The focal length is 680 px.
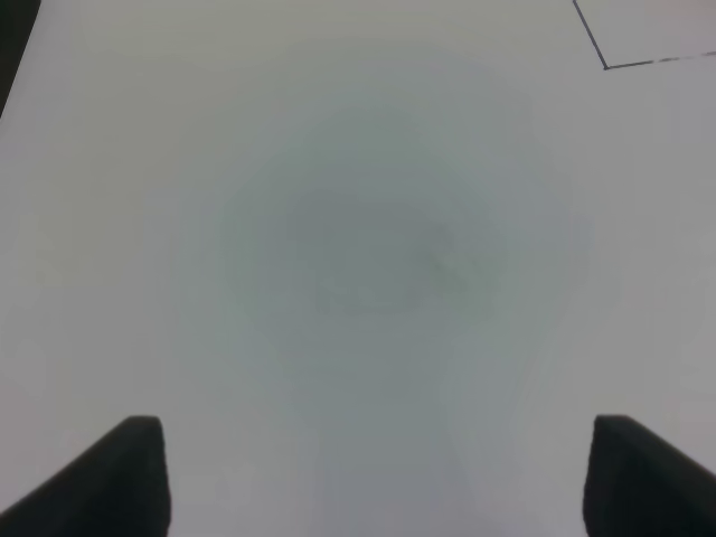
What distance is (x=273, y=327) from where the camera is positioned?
0.38 m

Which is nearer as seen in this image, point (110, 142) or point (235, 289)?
point (235, 289)

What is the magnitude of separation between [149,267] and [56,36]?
238 mm

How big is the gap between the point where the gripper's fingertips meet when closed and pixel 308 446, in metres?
0.23

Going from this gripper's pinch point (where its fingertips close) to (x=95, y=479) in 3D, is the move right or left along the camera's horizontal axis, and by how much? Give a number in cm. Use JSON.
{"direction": "left", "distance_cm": 4.1}

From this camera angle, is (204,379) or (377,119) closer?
(204,379)

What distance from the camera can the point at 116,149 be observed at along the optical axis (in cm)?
45.4

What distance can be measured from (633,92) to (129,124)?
34.0cm

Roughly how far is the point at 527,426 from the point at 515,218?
0.420 feet

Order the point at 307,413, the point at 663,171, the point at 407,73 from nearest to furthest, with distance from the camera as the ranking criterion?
the point at 307,413 < the point at 663,171 < the point at 407,73

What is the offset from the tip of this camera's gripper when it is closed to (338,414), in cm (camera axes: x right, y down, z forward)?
(-1.7, 4.3, 22.7)

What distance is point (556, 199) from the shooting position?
1.355ft

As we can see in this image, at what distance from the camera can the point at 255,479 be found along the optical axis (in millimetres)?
336

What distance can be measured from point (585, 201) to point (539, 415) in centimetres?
14.0

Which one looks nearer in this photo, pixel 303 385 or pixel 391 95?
pixel 303 385

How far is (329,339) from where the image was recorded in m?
0.37

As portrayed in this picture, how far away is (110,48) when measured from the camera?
0.51 meters

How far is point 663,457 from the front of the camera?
0.10 metres

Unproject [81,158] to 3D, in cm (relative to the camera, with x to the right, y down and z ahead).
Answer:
(-18.7, -7.6, 45.1)

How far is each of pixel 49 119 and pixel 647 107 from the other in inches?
15.84

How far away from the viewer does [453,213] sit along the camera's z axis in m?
0.41

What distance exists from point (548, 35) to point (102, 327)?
1.179ft

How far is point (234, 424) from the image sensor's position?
351 mm

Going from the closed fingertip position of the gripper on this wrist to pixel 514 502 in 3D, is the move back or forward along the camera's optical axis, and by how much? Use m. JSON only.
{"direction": "forward", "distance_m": 0.200}

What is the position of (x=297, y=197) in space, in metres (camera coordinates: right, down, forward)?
(-0.042, -0.047, 0.425)

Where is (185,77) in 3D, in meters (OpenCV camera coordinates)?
(-0.128, -0.139, 0.487)

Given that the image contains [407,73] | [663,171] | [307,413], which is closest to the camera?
[307,413]
